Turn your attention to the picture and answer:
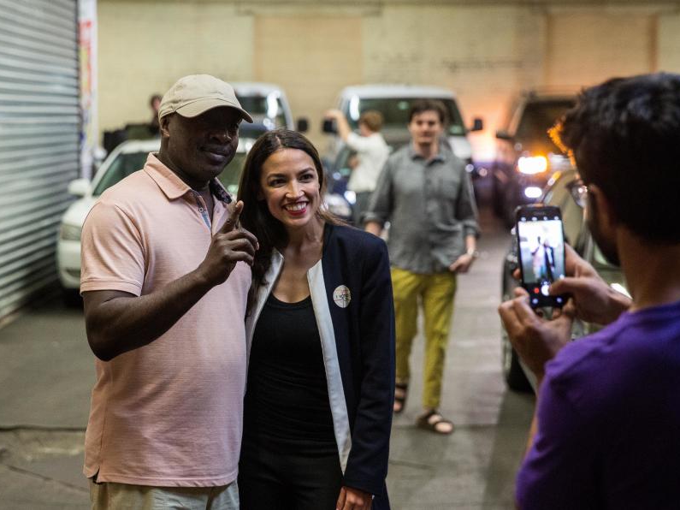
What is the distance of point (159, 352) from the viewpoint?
3.10m

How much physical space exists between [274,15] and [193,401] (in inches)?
876

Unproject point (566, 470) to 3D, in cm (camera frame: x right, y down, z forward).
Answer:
(36, 34, 187)

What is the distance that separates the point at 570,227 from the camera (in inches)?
274

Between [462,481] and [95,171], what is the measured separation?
31.7 feet

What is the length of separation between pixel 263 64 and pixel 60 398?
57.6 ft

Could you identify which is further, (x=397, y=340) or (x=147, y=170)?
(x=397, y=340)

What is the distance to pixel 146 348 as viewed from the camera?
10.2 ft

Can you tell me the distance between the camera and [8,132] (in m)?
10.9

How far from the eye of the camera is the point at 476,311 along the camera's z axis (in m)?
11.4

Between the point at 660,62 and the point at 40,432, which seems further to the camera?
the point at 660,62

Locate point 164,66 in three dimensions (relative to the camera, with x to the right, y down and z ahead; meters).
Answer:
(-3.67, -3.95, 24.57)

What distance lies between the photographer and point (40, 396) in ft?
26.4

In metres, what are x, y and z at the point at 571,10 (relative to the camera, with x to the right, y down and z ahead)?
(4.95, -5.22, 25.03)

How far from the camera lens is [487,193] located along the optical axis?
2350 cm

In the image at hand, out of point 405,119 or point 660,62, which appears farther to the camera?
point 660,62

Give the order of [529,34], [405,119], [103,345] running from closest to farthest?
[103,345]
[405,119]
[529,34]

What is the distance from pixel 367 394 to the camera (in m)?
3.52

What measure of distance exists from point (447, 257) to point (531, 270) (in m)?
4.53

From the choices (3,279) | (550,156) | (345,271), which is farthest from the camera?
(550,156)

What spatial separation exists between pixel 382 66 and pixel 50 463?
19.1 m

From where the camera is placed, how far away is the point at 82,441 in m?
7.04

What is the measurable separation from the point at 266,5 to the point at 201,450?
22.2 m
